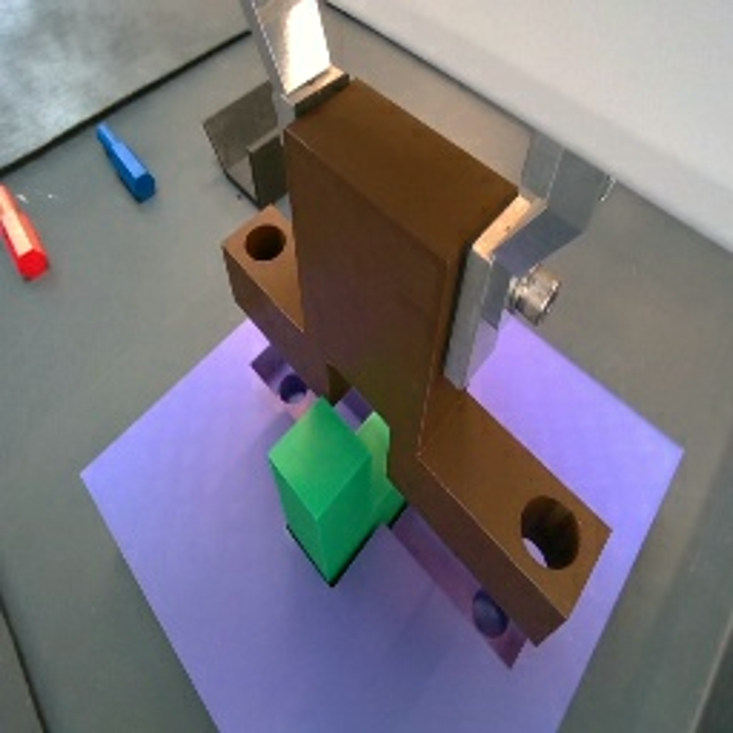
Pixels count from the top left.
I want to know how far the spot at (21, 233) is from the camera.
about 38.4 cm
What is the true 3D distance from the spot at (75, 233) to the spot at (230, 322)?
about 18.3 cm
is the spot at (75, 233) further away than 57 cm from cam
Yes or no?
no
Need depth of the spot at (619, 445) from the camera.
about 23.8 cm
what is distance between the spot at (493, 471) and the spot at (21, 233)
about 42.3 cm
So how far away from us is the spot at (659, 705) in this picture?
about 22.9 cm
